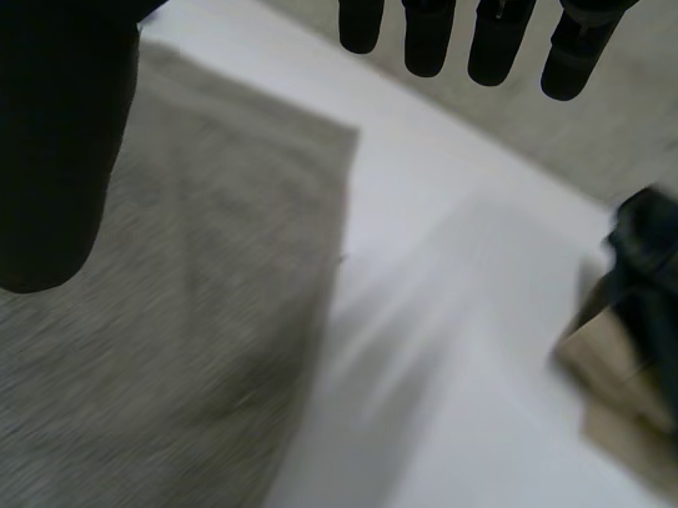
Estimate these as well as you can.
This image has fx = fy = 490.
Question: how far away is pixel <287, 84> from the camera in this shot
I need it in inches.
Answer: 22 inches

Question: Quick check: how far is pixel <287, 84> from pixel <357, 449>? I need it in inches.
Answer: 17 inches

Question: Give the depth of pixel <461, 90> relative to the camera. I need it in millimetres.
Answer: 684 millimetres

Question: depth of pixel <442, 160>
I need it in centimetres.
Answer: 55 centimetres

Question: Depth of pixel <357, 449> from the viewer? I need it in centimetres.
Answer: 24 centimetres

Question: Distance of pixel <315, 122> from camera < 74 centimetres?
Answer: yes

